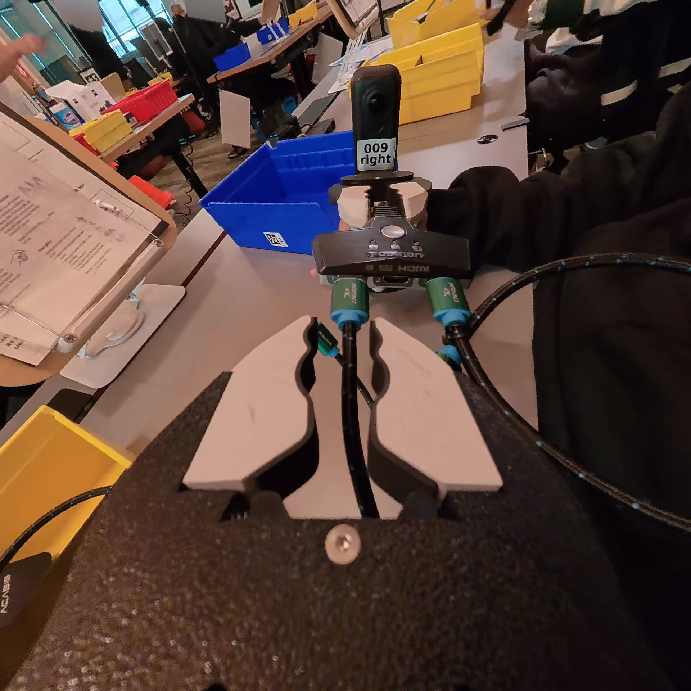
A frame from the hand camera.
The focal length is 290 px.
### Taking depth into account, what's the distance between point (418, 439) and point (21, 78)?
Just about 773.1 cm.

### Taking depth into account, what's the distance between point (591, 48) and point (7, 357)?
Just about 135.1 cm.

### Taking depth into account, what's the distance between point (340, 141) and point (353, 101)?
Just about 29.3 cm.

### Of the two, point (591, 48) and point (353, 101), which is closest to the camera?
Point (353, 101), it seems.

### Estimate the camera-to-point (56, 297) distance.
It's about 37.4 cm away.

